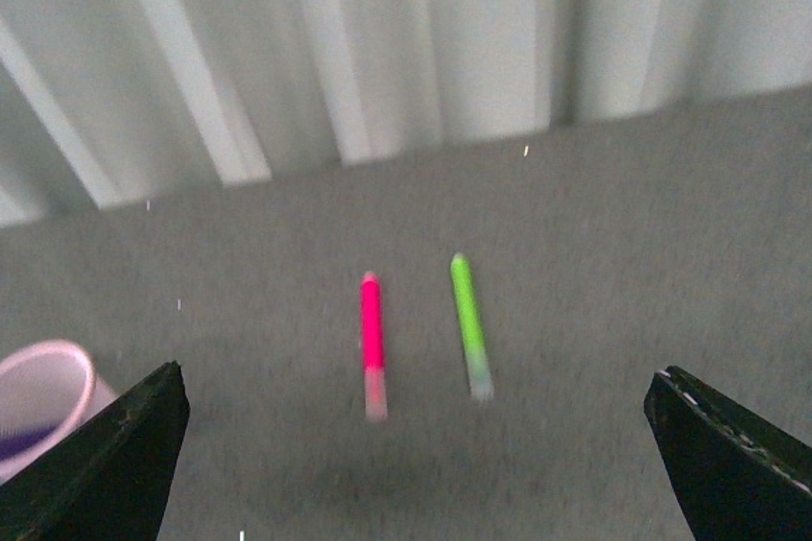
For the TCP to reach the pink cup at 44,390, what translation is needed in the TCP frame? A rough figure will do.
Left: 0.22 m, down: 0.20 m, forward: 0.20 m
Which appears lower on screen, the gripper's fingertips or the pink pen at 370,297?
The gripper's fingertips
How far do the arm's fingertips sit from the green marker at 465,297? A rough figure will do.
Around 0.36 m
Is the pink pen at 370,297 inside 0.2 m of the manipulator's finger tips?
No
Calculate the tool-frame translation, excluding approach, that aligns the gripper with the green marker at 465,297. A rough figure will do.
Right: 0.08 m, down: 0.19 m
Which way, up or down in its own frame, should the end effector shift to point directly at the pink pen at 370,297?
Down
